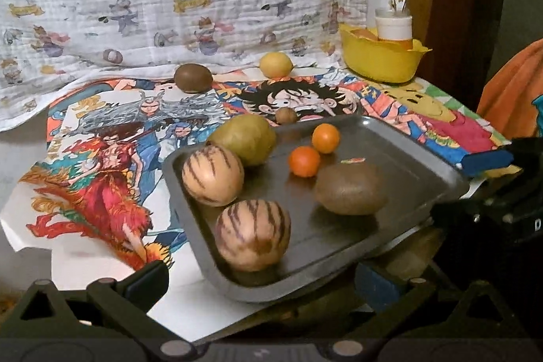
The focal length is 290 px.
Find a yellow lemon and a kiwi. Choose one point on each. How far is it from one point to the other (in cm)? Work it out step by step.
Yellow lemon: at (275, 65), depth ≈ 51.5 cm
Kiwi: at (348, 190), depth ≈ 23.1 cm
Gap in the image plane ≈ 24.0 cm
Depth gap = 51.5 − 23.1 = 28.4 cm
Distance = √(gap in the image plane² + depth gap²) = √(24.0² + 28.4²) = 37.2 cm
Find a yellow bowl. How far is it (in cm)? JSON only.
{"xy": [382, 61], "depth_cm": 52.4}
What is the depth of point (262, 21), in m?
0.519
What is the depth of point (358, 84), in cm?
47.8
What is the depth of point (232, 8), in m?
0.478
